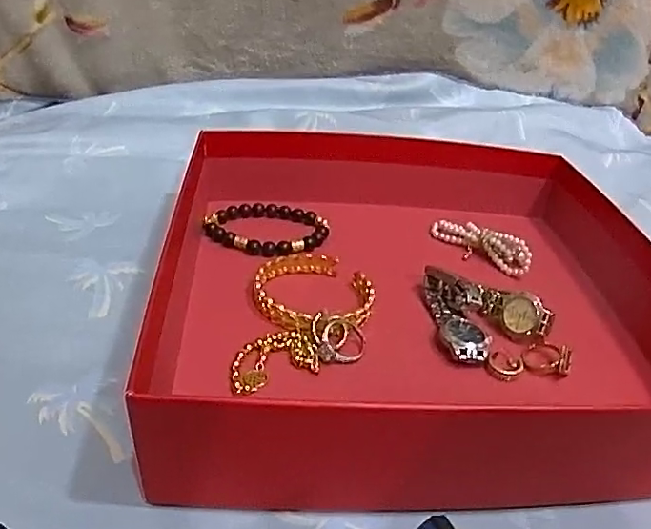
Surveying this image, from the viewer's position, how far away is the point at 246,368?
9.32 inches

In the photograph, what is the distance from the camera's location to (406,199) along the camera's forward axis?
1.261 feet

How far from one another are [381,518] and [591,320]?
0.181m

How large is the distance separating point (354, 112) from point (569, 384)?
0.997 ft

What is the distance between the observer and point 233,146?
1.173 feet

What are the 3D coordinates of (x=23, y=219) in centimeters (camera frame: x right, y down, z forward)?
(-19.4, -3.5, 34.6)

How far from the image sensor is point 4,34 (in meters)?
0.472

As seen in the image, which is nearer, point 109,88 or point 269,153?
point 269,153

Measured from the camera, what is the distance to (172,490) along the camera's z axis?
16.9 centimetres

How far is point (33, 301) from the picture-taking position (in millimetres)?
267

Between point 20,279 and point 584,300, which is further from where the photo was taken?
point 584,300

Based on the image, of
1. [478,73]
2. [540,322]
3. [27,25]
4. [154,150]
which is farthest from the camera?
[478,73]

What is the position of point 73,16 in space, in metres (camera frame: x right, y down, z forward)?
(-0.217, -0.238, 0.472)

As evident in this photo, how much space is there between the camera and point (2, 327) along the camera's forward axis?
247 mm

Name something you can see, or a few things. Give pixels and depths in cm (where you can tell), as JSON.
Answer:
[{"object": "black bead bracelet", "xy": [265, 228]}, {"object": "shallow red box", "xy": [441, 452], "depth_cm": 16.6}, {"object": "gold bangle", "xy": [313, 292]}]

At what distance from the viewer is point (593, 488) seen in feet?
0.604

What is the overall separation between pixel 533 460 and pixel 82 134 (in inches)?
15.67

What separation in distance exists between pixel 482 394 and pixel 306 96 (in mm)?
346
